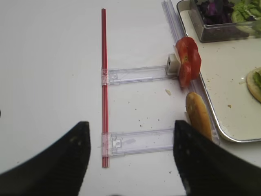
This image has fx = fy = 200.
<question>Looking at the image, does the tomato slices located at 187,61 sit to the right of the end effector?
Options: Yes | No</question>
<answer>Yes</answer>
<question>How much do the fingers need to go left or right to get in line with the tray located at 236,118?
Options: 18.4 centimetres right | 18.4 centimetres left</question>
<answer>18.4 centimetres right</answer>
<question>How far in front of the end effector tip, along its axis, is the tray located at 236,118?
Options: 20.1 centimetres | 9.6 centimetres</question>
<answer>20.1 centimetres</answer>
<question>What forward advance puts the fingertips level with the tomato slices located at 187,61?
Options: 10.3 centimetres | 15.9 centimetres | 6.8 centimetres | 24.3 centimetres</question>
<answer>24.3 centimetres</answer>
